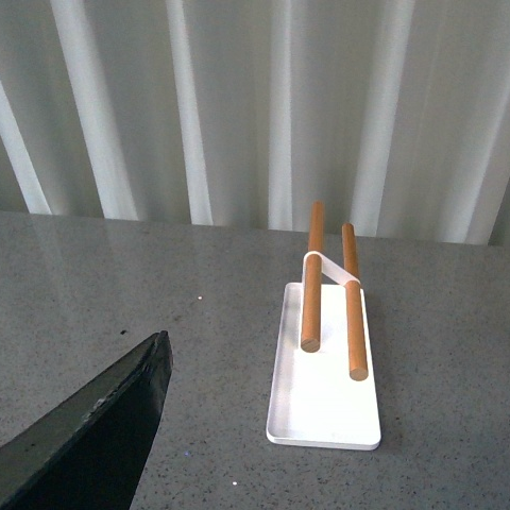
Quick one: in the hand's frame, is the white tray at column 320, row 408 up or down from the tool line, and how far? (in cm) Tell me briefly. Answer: The gripper should go 26.4 cm down.
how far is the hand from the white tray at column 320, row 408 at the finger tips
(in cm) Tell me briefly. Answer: Something like 33.8 cm.
